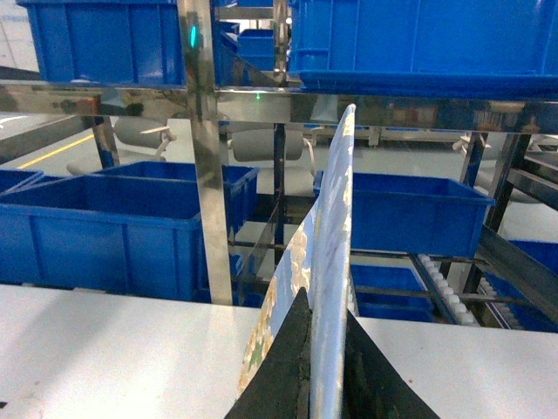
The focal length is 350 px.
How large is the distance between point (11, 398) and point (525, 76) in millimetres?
713

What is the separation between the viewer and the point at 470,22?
0.374 metres

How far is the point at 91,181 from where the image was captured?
3.226 feet

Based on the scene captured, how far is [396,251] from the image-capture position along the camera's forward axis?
101.1cm

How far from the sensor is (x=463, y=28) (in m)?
0.376

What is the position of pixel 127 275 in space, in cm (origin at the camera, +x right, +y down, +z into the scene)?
(-30.7, 11.2, 66.9)

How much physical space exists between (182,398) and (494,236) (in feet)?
3.002

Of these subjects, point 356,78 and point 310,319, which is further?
point 356,78

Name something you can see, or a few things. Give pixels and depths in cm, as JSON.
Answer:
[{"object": "table", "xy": [105, 350], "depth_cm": 50.5}]

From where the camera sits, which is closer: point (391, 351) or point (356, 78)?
point (356, 78)

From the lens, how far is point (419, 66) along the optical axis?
15.38 inches

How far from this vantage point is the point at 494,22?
37.1 centimetres

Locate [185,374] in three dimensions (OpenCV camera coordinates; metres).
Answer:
(-0.138, 0.214, 0.472)

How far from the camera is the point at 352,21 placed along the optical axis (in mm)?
386

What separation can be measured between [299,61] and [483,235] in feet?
2.930

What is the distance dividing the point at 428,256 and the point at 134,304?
29.63 inches

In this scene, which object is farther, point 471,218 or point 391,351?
point 471,218

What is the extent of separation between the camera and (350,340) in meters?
0.076
